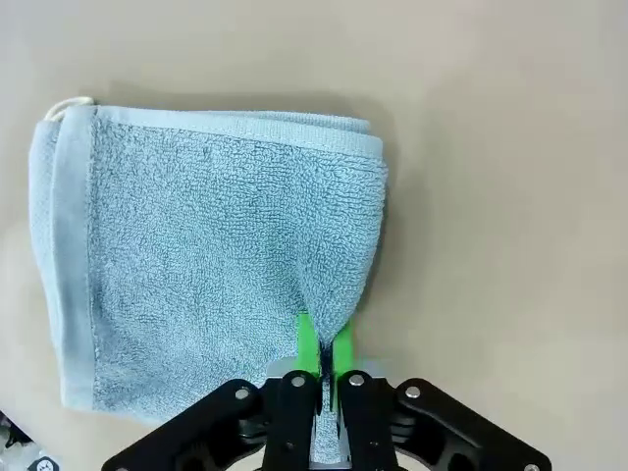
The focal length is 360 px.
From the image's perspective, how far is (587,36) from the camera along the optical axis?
0.318ft

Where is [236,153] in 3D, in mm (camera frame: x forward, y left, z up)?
(128, 29, 33)

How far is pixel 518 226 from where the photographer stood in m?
0.13

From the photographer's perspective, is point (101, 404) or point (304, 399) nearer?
point (304, 399)

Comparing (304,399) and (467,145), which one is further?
(467,145)

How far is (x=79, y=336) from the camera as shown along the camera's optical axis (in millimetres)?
153

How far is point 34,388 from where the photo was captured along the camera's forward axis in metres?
0.28

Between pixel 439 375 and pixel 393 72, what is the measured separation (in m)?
0.14

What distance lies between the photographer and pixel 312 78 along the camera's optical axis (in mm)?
132

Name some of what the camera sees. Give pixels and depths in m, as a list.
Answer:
- pale blue-grey towel (195,256): 0.145 m

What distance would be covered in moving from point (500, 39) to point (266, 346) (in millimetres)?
161

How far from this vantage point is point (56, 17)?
0.483ft

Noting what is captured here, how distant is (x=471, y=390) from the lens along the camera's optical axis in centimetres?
15.7

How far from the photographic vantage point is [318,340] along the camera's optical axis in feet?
0.42

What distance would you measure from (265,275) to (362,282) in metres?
0.04

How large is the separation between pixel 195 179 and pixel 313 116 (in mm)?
52

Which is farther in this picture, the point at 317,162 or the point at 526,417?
the point at 526,417

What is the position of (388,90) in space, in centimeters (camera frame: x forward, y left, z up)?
(12.7, -2.8, 5.9)
